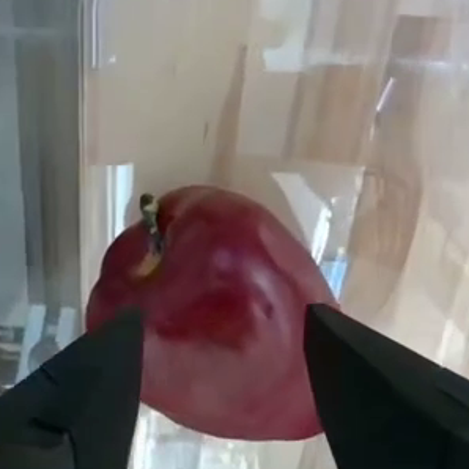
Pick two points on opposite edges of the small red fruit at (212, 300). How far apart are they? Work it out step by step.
Physical size ≈ 6.7 cm
Endpoints: (196, 430), (227, 191)
Size in the image = √((227 − 196)² + (430 − 191)²) = 241 px
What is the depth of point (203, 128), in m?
0.177
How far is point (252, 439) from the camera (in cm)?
13.9
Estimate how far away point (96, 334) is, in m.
0.090
